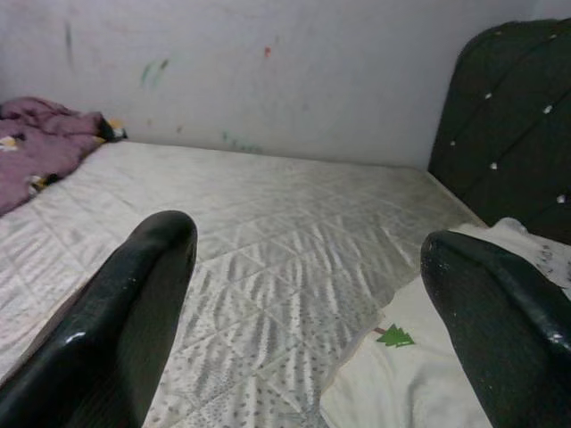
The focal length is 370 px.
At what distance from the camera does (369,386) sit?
16.23 inches

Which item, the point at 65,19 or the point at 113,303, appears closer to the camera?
the point at 113,303

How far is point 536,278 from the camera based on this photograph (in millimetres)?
69

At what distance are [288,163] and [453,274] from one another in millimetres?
1311

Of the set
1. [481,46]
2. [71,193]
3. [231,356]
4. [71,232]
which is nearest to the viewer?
[231,356]

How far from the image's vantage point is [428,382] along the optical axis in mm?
392

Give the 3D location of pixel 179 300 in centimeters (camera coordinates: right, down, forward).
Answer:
(-2.8, 2.3, 9.3)

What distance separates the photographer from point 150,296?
7.0 cm

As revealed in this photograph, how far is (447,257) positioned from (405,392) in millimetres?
364

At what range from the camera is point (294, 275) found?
2.456 feet

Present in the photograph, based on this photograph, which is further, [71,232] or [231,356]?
[71,232]

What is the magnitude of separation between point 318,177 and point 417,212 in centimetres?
36.0

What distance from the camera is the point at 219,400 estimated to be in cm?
47.7

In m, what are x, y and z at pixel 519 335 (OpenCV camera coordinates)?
(0.041, 0.022, 0.064)

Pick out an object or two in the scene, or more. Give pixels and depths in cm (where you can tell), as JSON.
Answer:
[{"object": "wall", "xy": [267, 71]}, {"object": "purple blanket", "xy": [41, 148], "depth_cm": 115.7}]

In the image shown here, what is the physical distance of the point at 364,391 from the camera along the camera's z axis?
1.350 feet

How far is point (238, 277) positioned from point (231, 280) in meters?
0.017

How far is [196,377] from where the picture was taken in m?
0.504
